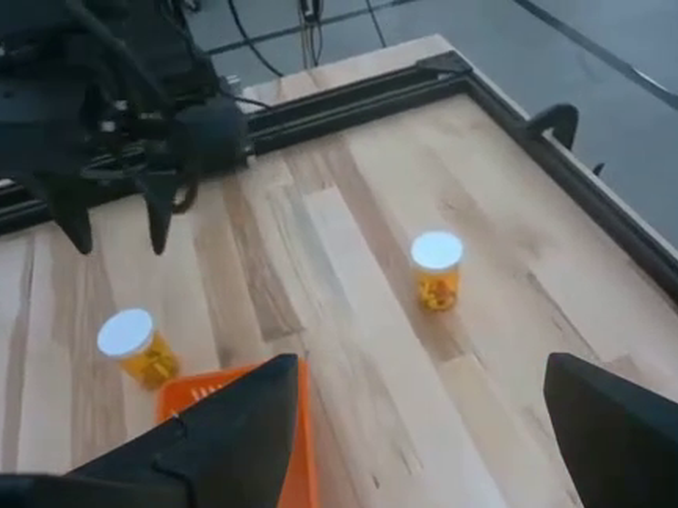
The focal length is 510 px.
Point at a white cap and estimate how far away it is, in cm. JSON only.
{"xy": [127, 330], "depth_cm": 41.3}
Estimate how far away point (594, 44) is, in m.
2.473
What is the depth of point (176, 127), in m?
0.303
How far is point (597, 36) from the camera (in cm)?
251.4
